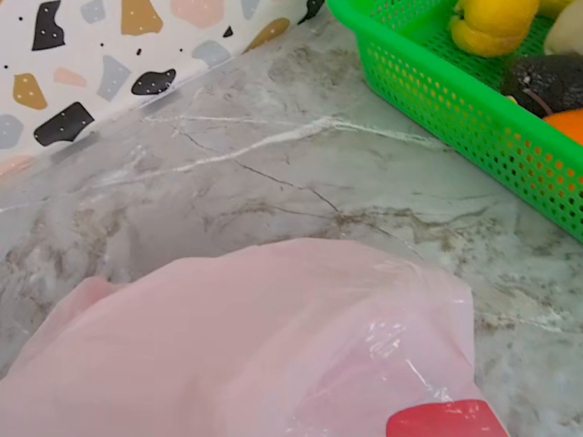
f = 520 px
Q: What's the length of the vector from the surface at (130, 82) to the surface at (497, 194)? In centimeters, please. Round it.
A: roughly 35 cm
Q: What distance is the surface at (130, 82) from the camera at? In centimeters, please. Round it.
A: Maybe 50 cm.
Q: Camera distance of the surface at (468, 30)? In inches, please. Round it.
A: Around 18 in.
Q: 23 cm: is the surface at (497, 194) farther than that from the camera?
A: yes
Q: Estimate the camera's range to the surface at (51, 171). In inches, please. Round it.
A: Close to 18 in.
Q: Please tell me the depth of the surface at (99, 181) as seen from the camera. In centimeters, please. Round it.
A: Its depth is about 44 cm.
